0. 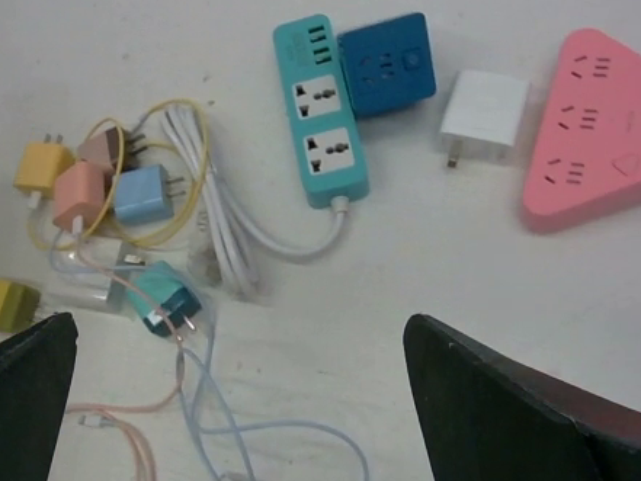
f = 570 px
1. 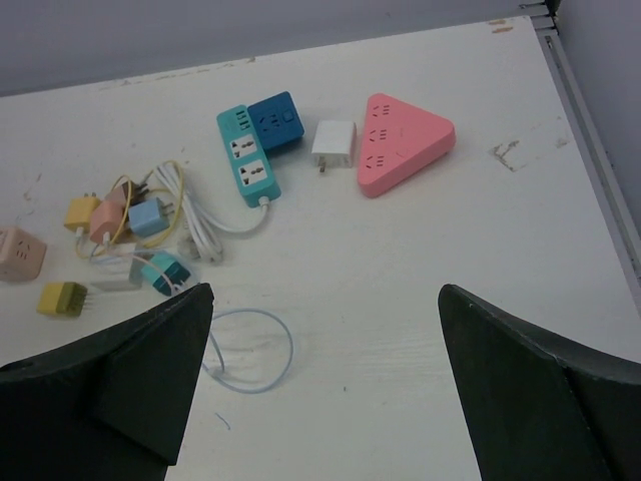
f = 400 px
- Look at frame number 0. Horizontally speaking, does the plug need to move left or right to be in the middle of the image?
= left
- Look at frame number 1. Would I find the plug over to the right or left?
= left
